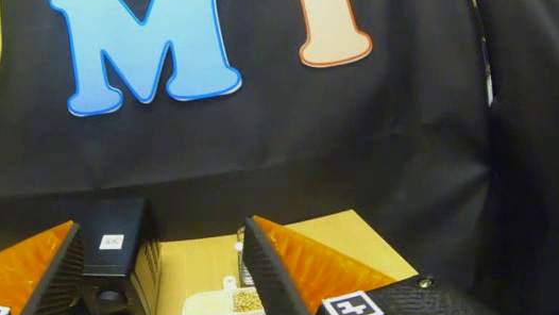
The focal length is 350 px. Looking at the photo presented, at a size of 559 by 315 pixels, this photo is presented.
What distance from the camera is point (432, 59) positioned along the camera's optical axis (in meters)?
0.710

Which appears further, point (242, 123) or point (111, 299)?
point (242, 123)

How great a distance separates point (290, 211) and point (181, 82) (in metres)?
0.403

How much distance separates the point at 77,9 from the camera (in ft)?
1.597

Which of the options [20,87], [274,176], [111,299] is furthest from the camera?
[274,176]

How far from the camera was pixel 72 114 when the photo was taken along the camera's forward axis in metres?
0.561

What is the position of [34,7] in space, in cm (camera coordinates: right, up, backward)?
(-45.3, 31.5, -46.0)

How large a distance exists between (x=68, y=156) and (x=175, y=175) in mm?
225

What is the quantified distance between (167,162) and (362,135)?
427 mm

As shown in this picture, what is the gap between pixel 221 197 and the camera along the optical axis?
711 millimetres

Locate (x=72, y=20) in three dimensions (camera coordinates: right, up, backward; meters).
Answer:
(-0.372, 0.282, -0.492)

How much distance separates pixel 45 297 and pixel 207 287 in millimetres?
535

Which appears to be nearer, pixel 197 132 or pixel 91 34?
pixel 91 34

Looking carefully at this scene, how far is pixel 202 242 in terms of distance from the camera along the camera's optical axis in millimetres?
721

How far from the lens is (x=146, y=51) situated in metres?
0.557

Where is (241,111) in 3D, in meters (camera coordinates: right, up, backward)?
(-0.073, 0.102, -0.655)

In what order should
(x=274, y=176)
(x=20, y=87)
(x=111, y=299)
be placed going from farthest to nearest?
1. (x=274, y=176)
2. (x=20, y=87)
3. (x=111, y=299)

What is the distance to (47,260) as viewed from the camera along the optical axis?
0.101 metres

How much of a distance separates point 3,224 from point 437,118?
909 millimetres

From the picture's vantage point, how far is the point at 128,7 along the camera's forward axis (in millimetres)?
520

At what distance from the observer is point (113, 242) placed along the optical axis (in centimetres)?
41.0

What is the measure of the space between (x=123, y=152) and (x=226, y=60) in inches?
11.38

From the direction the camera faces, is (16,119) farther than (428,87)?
No
